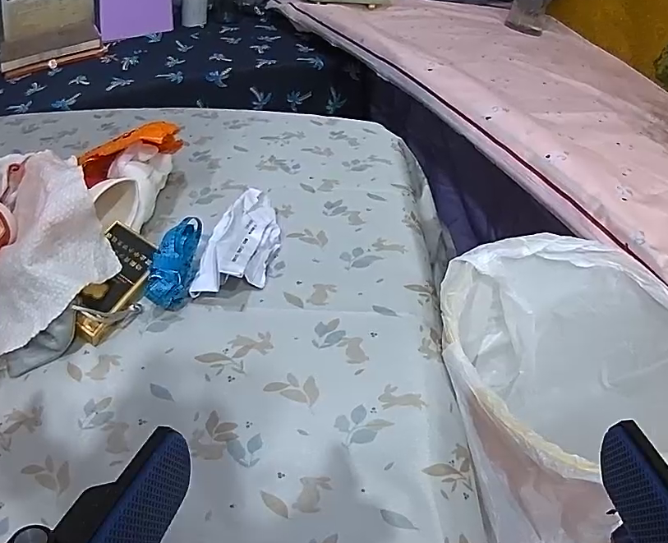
Prompt: How far is the spot at pixel (439,185) from me, looking through this camera (millimetres)? Answer in a sentence.
Response: It's roughly 907 millimeters from the lens.

Prompt: I'm wondering how far the spot at pixel (439,185) is from the spot at pixel (429,209). (in millimetres) Answer in a sentence.
Response: My estimate is 247 millimeters.

Prompt: Given the spot at pixel (429,209) and the spot at pixel (567,395), return the one farther from the camera. Answer in a sentence.
Response: That would be the spot at pixel (429,209).

